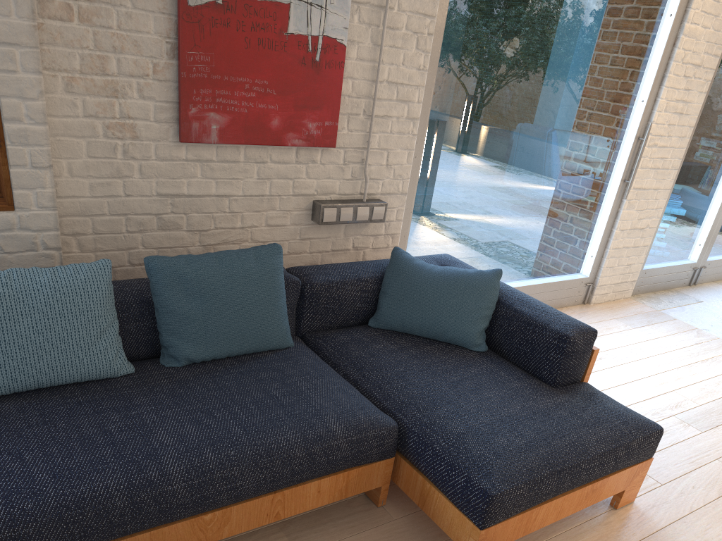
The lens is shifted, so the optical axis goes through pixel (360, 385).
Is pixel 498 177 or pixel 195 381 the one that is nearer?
pixel 195 381

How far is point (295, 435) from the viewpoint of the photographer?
80.3 inches

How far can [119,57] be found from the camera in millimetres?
2262

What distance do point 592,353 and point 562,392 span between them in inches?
10.8

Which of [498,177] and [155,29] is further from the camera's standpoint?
[498,177]

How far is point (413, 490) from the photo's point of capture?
2278 mm

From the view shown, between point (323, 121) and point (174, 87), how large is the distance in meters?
0.68

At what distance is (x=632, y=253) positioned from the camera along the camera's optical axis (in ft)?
15.8

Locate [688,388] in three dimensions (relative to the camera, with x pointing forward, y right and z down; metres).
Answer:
(3.73, 1.99, 0.02)

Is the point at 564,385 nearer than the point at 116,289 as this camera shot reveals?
No

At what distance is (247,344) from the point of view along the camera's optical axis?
7.88ft

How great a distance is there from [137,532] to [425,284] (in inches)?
64.5

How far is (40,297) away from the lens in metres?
1.96

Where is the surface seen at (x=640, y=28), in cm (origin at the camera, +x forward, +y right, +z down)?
(381, 173, -221)

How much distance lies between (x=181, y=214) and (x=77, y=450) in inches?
50.3

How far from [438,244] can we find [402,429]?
1826 millimetres

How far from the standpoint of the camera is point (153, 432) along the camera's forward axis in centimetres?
192

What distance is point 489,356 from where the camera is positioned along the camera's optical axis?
275 cm

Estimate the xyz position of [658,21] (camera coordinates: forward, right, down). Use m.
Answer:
(3.88, 1.88, -2.29)

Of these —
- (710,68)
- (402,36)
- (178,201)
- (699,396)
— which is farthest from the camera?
(710,68)

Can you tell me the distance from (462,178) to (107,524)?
9.17 feet

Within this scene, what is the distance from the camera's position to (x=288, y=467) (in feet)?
6.53

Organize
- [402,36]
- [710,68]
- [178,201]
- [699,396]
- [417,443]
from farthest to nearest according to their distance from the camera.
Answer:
[710,68] > [699,396] > [402,36] > [178,201] > [417,443]
